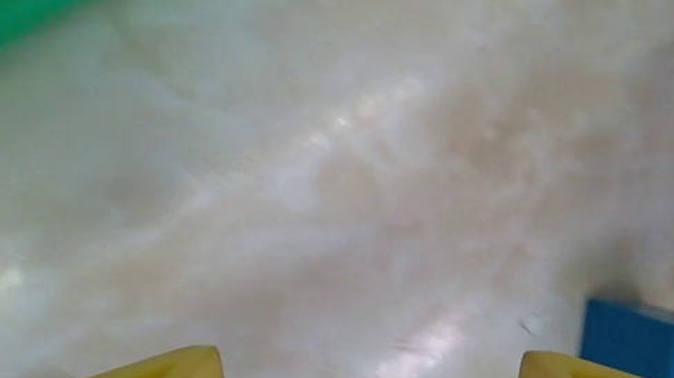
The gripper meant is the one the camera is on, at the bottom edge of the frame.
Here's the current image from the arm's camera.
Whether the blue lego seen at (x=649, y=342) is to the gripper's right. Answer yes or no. Yes.
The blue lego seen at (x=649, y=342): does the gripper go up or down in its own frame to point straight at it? Down.
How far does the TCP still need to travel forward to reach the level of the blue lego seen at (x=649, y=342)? 0.069 m.
